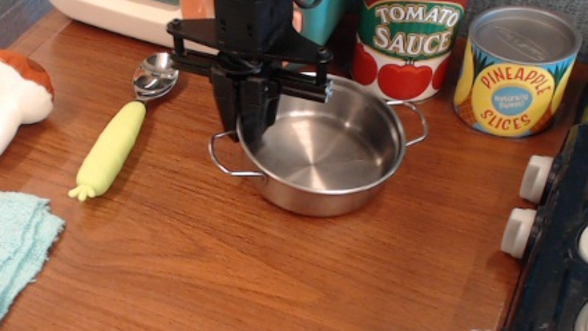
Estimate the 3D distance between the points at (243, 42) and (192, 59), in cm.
4.6
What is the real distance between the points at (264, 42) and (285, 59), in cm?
1.5
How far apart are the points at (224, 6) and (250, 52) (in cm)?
2.9
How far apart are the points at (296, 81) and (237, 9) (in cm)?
5.4
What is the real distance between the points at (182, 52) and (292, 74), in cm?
7.0
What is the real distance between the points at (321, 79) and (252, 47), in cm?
4.2
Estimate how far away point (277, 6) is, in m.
0.467
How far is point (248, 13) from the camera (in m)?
0.451
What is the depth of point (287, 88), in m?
0.482
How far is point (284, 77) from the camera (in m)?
0.481
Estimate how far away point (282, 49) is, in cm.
46.8
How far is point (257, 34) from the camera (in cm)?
45.8
